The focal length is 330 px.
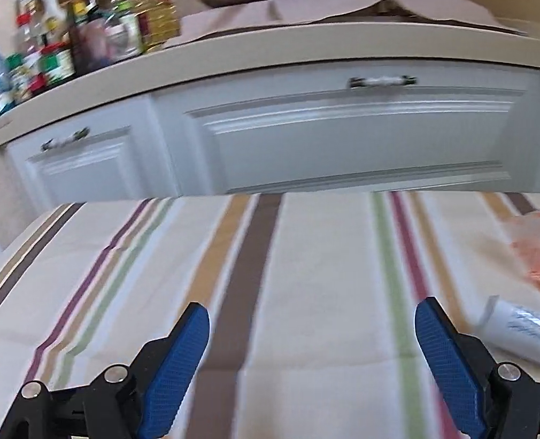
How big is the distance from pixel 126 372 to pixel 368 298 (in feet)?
0.614

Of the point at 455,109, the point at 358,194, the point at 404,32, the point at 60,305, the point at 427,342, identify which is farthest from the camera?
the point at 455,109

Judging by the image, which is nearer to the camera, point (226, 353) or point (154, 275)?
point (226, 353)

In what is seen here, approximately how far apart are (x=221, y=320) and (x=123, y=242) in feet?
0.570

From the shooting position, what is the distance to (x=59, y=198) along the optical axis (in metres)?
0.604

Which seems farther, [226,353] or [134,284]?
[134,284]

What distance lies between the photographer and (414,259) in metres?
0.249

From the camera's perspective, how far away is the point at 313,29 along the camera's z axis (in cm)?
44.2

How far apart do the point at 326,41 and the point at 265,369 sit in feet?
1.518

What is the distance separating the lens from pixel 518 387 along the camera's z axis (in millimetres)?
56

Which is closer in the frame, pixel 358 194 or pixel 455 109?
pixel 358 194

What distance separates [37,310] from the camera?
0.262 metres

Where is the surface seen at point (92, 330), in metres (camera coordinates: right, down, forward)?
(-0.151, 0.091, 0.235)

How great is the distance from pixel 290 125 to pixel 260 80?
9.5 cm

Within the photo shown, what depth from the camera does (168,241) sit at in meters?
0.326

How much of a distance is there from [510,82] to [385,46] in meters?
0.286

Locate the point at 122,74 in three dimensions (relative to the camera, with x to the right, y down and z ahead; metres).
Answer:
(-0.256, -0.241, 0.476)

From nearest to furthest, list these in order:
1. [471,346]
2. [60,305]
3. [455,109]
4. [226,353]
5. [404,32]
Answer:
1. [471,346]
2. [226,353]
3. [60,305]
4. [404,32]
5. [455,109]

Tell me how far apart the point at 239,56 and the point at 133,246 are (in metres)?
0.328

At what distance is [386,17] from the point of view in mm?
471

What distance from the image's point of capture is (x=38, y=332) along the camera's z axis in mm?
237

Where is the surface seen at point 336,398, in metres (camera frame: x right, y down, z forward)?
(0.035, 0.102, 0.165)

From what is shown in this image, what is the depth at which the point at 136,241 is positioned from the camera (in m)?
0.337
